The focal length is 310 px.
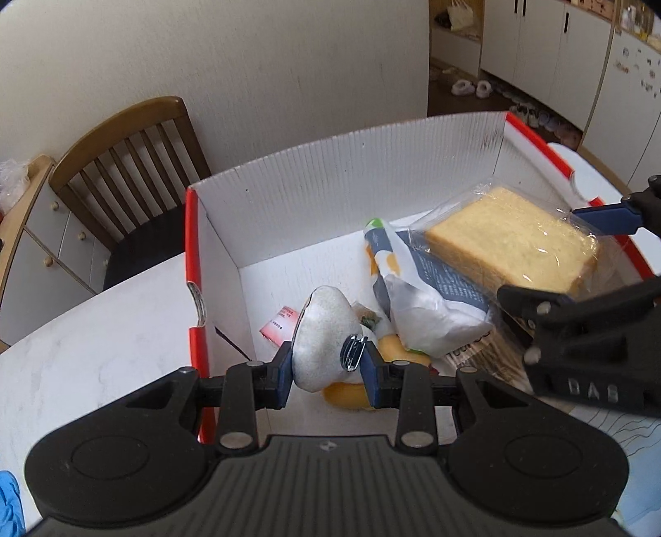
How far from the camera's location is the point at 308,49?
743 millimetres

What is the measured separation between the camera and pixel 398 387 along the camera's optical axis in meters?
0.098

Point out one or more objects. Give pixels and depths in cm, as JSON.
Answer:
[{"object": "worktop", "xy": [82, 364], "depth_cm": 25.8}, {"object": "fuzzy white plush", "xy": [320, 339], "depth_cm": 13.5}, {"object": "red-edged white box", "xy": [331, 173], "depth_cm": 23.3}]

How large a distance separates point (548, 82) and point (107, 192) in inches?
95.98

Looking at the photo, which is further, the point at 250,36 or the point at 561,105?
the point at 561,105

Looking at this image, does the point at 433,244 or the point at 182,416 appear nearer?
the point at 182,416

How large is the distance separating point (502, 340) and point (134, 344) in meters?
0.326

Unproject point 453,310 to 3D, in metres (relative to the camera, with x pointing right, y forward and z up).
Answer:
(0.073, 0.167, -0.021)

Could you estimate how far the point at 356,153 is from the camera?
0.735 feet

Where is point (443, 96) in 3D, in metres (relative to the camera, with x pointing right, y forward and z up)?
(0.874, 1.908, 1.340)

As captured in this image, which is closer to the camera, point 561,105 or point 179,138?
point 179,138

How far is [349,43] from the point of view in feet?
2.530

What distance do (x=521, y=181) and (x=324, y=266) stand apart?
0.205 metres

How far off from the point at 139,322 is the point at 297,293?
0.174 meters

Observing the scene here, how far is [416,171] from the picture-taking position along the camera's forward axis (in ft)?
0.833

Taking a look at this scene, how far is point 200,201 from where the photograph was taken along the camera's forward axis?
214 millimetres

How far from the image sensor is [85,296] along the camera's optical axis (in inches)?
25.05

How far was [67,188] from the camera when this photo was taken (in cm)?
62.5
